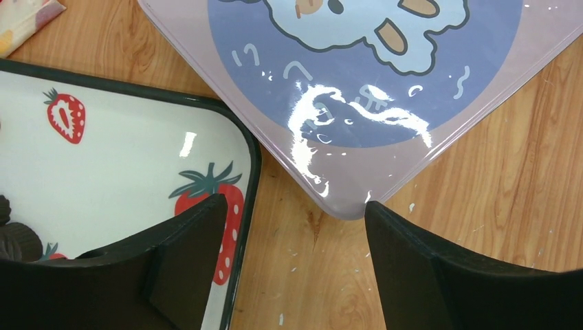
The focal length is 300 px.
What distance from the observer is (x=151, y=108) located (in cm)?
22.2

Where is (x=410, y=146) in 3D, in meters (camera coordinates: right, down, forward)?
(0.058, -0.011, 0.151)

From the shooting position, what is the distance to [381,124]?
6.03 inches

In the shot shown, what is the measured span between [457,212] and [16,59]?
356 mm

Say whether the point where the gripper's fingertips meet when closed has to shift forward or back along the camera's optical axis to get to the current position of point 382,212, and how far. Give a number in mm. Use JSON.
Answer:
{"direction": "back", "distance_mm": 24}

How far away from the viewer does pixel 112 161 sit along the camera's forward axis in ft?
0.73

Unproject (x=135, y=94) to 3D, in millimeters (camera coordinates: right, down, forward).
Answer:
(-116, -53, 211)

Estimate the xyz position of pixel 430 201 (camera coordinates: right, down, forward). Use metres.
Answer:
(0.096, 0.024, 0.212)

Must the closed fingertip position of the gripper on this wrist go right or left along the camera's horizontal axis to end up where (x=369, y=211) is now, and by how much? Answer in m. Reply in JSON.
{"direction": "right", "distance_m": 0.036}

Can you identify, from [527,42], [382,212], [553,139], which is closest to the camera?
[382,212]

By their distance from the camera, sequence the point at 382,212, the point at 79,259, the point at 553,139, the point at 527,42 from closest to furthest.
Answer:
the point at 79,259 → the point at 382,212 → the point at 527,42 → the point at 553,139

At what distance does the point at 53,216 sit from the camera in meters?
0.23

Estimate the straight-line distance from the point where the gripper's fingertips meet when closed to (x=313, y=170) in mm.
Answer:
21

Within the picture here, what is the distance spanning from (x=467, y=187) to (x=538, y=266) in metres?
0.07

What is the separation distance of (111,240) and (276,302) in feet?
0.43

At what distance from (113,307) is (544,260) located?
0.853 ft

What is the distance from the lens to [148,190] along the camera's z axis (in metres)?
0.22

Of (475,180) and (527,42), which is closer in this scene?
(527,42)

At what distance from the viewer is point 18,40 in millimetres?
224

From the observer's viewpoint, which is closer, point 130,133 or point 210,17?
point 210,17

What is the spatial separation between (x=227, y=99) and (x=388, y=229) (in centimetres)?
10.2

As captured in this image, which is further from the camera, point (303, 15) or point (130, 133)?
point (130, 133)

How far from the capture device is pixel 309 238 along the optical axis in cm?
21.7

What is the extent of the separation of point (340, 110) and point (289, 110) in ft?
0.09

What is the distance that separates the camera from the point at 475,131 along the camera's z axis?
211 millimetres

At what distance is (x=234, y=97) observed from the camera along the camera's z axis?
15.5 cm

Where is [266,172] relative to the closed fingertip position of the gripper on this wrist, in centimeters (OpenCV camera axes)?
(-2.2, -1.6, 7.1)
